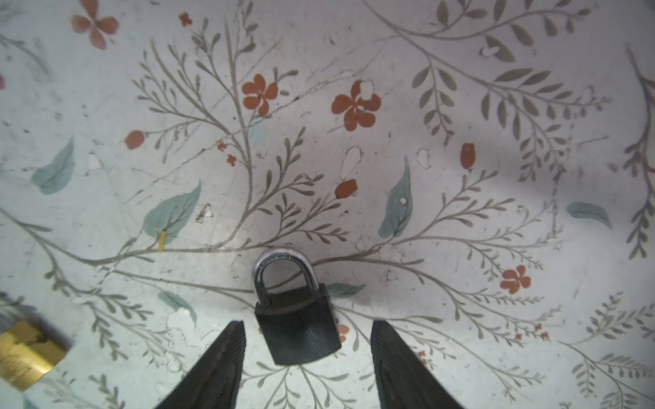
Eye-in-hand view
<question>to reach the dark padlock located at (308,344) the gripper should move how much each direction in its frame
Report lengths in cm. Roughly is fine. Return JSON. Positive means left and down and forward.</question>
<answer>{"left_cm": 0, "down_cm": 1, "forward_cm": 0}</answer>
